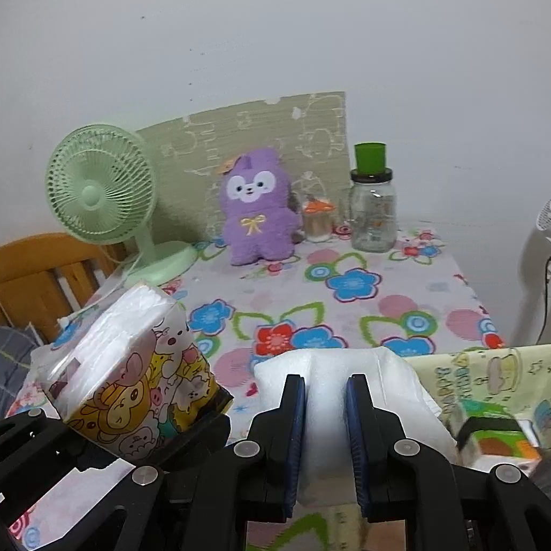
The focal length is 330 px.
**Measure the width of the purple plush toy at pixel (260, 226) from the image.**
12.2 cm

